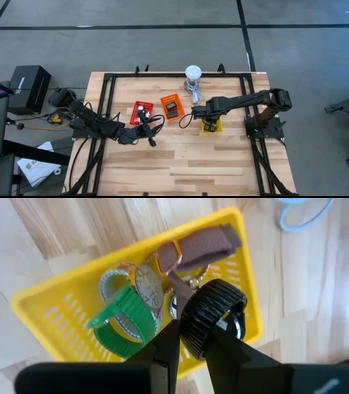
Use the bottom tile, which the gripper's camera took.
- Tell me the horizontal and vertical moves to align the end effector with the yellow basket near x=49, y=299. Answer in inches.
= left 4, up 0
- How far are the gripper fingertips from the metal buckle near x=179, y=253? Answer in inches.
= 2
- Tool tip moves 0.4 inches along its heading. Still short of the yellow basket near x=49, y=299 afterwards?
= Yes.
